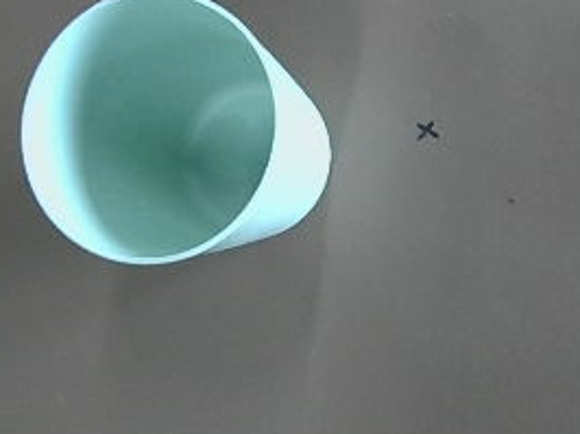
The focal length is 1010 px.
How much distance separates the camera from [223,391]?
0.358m

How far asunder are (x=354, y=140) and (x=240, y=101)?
43mm

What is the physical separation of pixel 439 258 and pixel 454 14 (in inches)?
3.27

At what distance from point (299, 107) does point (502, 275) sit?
0.088 metres

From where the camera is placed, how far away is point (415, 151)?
0.340 m

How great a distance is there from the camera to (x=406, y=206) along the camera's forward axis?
0.340 metres

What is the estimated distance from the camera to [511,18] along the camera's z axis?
332mm

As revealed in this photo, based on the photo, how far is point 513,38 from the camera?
331 millimetres

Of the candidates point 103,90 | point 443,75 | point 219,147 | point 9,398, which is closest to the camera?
point 103,90

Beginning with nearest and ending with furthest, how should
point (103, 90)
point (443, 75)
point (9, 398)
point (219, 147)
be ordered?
point (103, 90) < point (443, 75) < point (219, 147) < point (9, 398)

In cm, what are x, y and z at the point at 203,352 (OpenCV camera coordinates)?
(-3.0, 4.8, 36.1)

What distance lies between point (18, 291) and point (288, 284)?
0.346 feet

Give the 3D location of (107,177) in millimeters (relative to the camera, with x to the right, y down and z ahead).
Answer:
(-56, -12, 323)

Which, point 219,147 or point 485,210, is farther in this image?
point 219,147

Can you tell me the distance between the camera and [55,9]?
0.388 metres

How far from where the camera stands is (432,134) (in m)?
0.338

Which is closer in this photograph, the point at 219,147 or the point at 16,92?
the point at 219,147

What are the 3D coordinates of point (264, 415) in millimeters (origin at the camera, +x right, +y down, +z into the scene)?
(-8, 69, 353)

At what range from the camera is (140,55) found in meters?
0.314

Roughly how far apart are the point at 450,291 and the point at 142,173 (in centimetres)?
11.0

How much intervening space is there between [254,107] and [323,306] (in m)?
0.074

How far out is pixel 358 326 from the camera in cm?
34.3
